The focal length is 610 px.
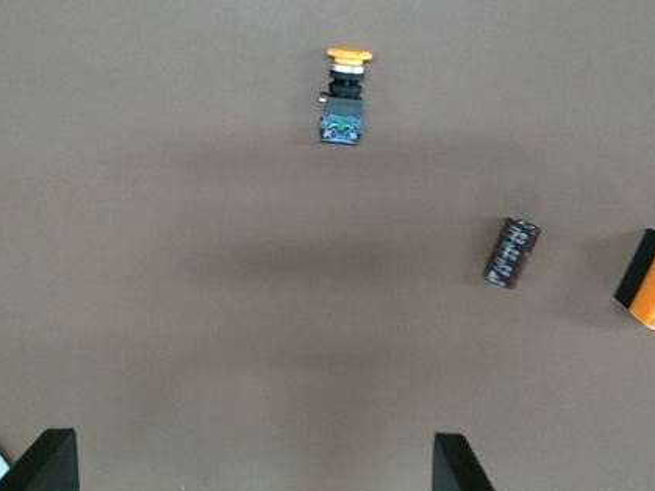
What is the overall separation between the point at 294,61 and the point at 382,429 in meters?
0.39

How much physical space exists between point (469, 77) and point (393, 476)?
429 millimetres

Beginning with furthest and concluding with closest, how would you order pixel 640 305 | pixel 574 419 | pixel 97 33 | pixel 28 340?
pixel 574 419 > pixel 28 340 > pixel 640 305 > pixel 97 33

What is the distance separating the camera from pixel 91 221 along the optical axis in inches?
22.54

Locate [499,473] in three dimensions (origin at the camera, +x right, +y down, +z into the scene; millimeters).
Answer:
(187, 248, 675)

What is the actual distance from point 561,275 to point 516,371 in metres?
0.11

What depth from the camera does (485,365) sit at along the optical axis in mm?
630

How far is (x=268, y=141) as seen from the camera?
1.804 ft

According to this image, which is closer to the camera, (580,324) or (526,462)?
(580,324)

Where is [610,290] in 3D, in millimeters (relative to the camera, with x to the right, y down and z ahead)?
(277, 43, 605)

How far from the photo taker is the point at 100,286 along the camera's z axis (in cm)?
59.5

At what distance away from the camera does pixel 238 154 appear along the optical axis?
553 millimetres

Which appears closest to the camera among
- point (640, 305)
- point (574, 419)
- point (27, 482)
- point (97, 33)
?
point (27, 482)

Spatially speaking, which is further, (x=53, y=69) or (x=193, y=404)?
(x=193, y=404)

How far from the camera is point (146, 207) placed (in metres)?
0.57

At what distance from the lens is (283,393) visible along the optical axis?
0.64 meters

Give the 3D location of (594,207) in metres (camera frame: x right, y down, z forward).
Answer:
(0.250, -0.036, 0.576)

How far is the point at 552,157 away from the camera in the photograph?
56.0cm

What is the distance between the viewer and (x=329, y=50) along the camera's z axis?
1.660ft

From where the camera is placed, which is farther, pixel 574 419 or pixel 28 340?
pixel 574 419

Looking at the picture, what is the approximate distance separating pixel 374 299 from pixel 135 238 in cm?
24.1

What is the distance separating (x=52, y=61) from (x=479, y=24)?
1.236 ft

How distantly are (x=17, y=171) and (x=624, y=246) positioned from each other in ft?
1.91
